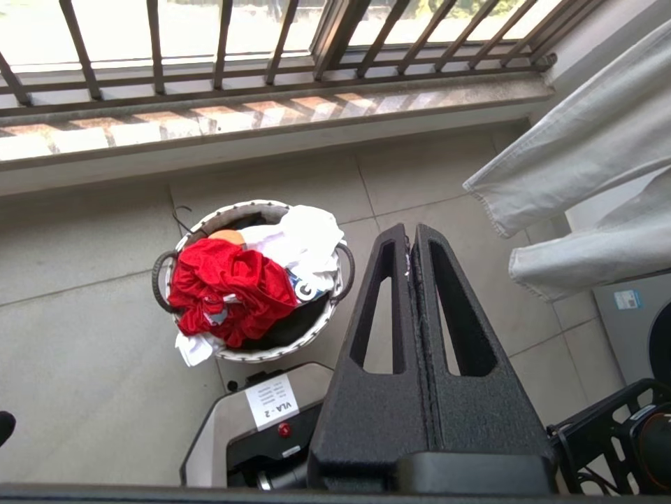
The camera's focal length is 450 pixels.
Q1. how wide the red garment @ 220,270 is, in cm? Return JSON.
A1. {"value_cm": 25}

